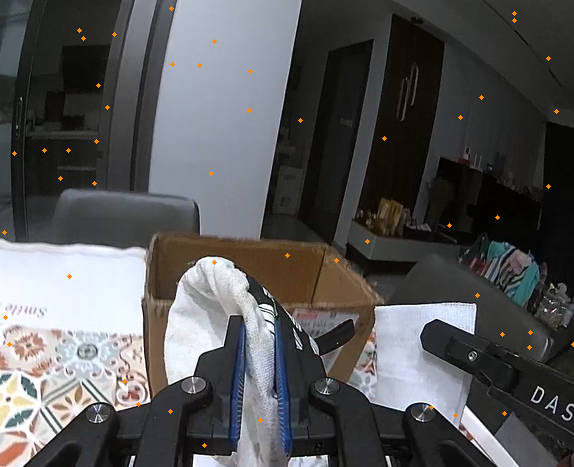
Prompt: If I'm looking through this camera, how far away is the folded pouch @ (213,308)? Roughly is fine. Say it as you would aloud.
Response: fourteen centimetres

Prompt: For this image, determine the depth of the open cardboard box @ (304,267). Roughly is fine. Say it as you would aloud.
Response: forty-four centimetres

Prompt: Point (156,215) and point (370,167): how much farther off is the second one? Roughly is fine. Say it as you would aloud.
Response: one hundred ninety-three centimetres

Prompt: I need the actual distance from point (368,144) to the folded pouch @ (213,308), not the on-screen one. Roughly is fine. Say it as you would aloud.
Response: two hundred seventy centimetres

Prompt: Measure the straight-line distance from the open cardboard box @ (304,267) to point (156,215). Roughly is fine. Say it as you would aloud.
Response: forty-two centimetres

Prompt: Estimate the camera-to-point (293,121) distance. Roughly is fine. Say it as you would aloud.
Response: three hundred eighty-five centimetres

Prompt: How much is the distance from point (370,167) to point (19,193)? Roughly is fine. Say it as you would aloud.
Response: two hundred fifty-eight centimetres

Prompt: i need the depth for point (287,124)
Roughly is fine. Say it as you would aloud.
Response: three hundred eighty-nine centimetres

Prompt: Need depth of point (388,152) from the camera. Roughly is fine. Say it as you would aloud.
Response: two hundred sixty-one centimetres

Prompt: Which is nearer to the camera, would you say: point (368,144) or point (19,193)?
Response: point (19,193)

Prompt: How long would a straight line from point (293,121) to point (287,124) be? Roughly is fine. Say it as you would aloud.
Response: nine centimetres

